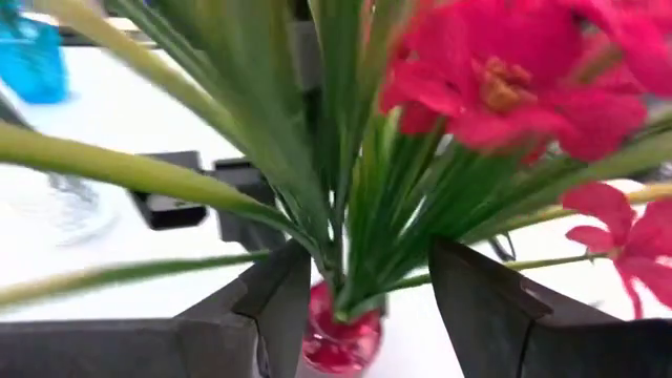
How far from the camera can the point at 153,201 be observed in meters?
0.161

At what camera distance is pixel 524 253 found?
1.288ft

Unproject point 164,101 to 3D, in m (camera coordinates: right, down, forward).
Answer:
(-0.274, -0.144, 0.529)

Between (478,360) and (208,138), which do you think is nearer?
(478,360)

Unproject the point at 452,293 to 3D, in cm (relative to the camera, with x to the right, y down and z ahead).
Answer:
(3.0, 2.6, 8.9)

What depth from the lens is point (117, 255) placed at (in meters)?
0.326

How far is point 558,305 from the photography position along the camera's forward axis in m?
0.063

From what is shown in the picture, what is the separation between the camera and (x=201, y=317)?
0.059 meters

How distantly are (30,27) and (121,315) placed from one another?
0.414 metres

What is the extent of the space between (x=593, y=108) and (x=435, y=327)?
28.6cm

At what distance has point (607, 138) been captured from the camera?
0.075 metres

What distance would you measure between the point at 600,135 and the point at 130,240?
381 millimetres

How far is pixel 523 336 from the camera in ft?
0.198

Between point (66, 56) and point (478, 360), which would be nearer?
point (478, 360)

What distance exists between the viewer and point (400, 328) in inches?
12.32

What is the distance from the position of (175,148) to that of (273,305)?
0.442 meters

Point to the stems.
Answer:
[341,242]

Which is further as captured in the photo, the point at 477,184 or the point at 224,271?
the point at 224,271
